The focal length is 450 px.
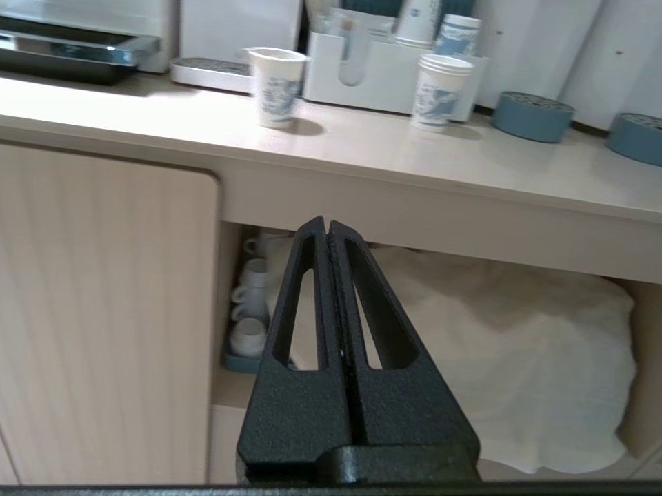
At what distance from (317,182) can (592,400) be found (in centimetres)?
70.0

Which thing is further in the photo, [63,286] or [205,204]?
[63,286]

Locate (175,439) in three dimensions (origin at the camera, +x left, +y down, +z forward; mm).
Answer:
(291, 358, 816)

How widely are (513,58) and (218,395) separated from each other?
781mm

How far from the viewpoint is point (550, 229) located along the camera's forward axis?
0.594 metres

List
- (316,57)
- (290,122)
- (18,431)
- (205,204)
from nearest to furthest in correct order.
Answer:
(205,204) < (290,122) < (316,57) < (18,431)

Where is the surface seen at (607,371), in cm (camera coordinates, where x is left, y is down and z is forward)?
(-50.9, 22.9, 87.8)

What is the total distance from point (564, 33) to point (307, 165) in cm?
54.2

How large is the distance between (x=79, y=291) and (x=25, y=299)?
0.092 metres

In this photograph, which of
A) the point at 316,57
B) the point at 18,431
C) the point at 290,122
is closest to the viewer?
the point at 290,122

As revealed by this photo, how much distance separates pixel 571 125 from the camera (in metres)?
0.880

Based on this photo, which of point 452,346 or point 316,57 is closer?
point 316,57

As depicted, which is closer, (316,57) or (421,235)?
(421,235)

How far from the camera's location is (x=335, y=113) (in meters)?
0.700

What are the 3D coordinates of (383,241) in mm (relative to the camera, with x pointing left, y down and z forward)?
(-68, -9, 604)

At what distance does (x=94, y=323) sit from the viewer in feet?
2.150

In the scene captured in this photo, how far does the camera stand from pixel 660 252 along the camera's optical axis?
0.618 meters

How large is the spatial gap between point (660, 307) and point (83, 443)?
3.673 feet

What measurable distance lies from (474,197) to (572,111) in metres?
0.325

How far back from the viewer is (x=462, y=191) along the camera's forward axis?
0.557m

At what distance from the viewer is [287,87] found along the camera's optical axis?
1.859ft

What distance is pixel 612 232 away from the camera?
598 millimetres

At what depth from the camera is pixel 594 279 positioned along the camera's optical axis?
94.5 cm
